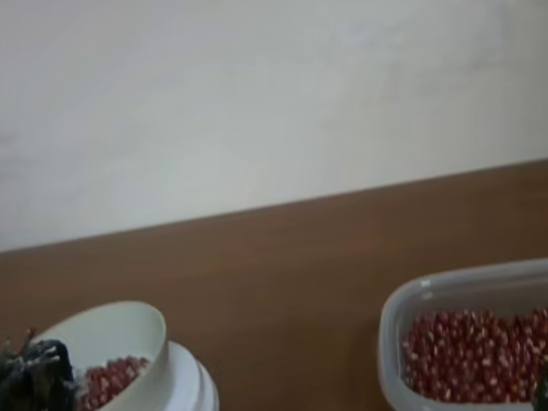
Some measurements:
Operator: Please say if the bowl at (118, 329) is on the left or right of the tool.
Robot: left
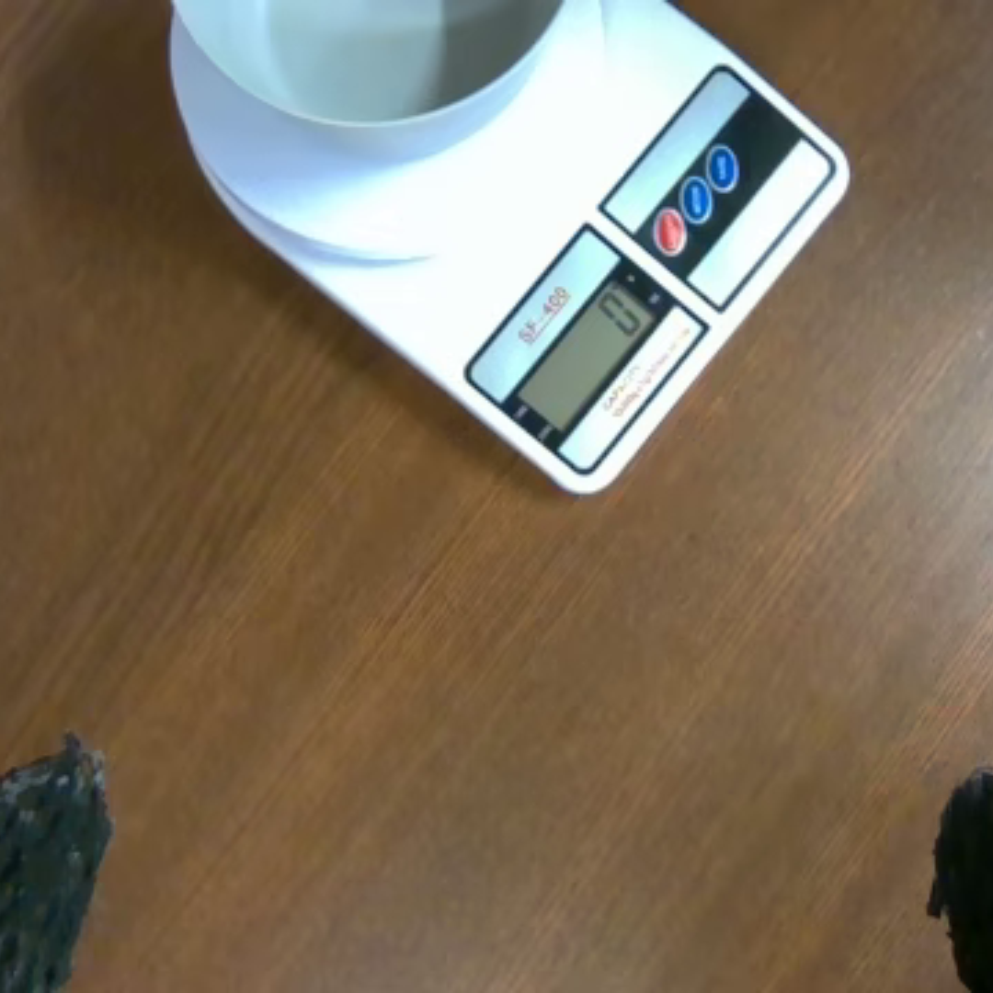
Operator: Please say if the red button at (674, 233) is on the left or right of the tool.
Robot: right
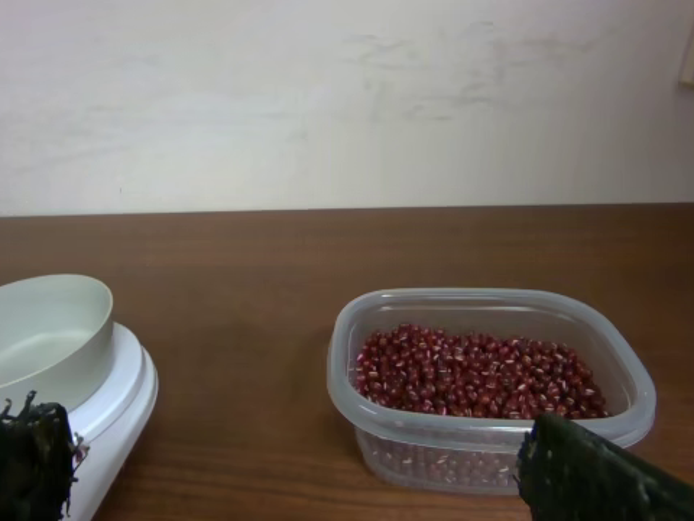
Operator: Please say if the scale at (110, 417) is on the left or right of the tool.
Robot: left
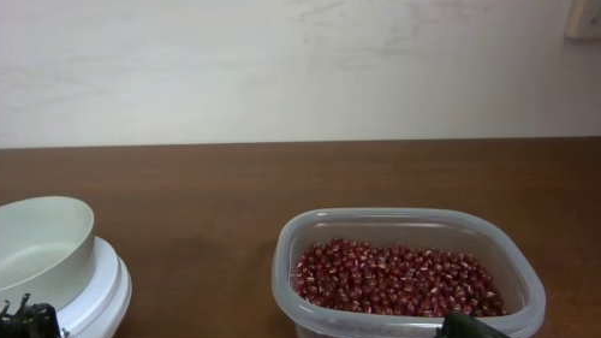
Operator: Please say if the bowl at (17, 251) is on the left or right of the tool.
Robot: left
